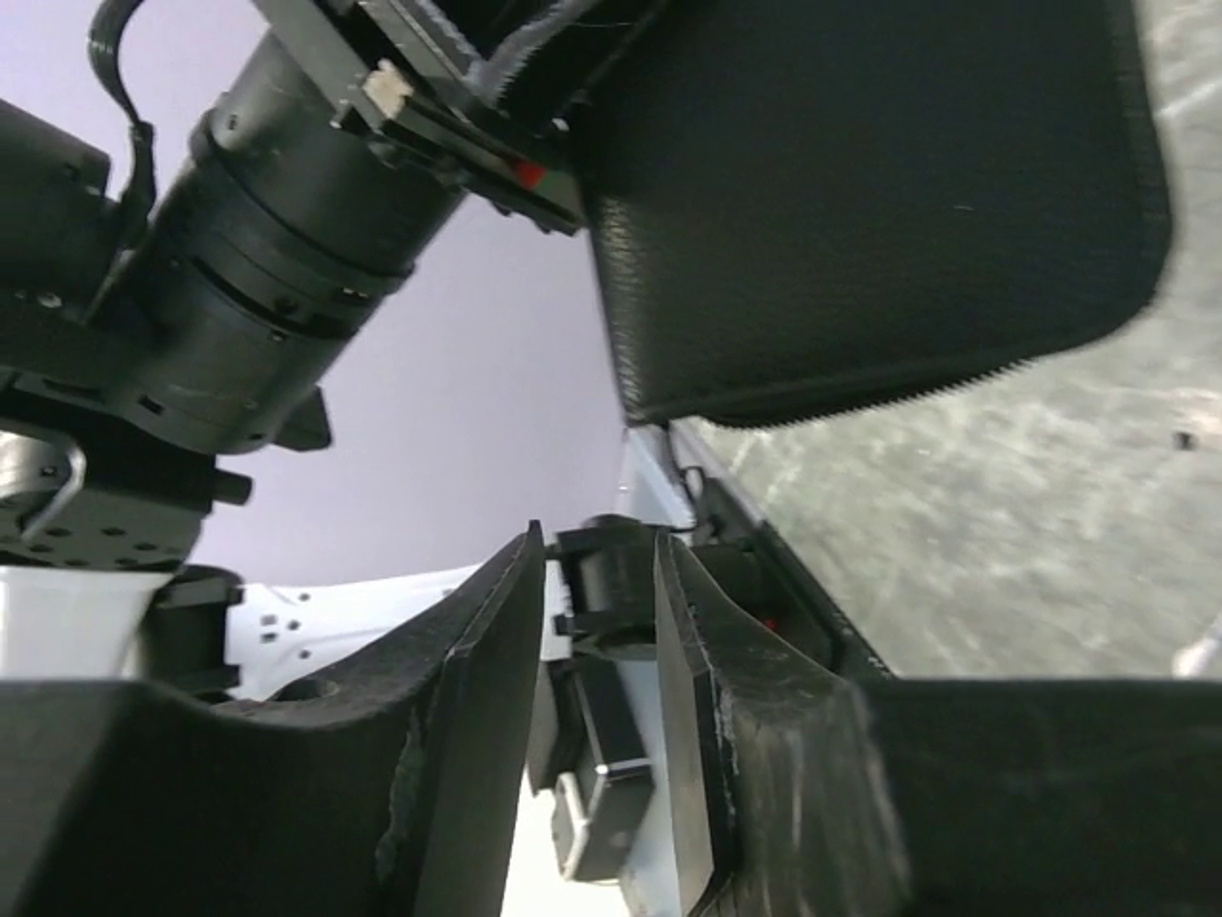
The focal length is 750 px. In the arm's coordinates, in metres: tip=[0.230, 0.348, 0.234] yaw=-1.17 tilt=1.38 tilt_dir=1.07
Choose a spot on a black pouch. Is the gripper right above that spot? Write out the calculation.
Black pouch: pixel (854, 201)
Spot straight below the gripper: right of the image
Offset right in the image ≈ 0.031 m (measured parallel to the ground, though from here the point appears left of the landing spot)
Offset up in the image ≈ 0.062 m
Image right, in the arm's axes = (cos(yaw), sin(yaw)) = (cos(-1.17), sin(-1.17)) = (0.390, -0.921)
Image up, in the arm's axes = (-sin(yaw), cos(yaw)) = (0.921, 0.390)
Move = offset right * image right + offset up * image up = 0.031 * (0.390, -0.921) + 0.062 * (0.921, 0.390) = (0.069, -0.004) m
Target = tip + move = (0.230, 0.348) + (0.069, -0.004) = (0.299, 0.344) m
Length of the move = sqrt(0.069^2 + (-0.004)^2) = 0.069 m
Lined up (within 0.02 m)? 0.069 >= 0.02, so no
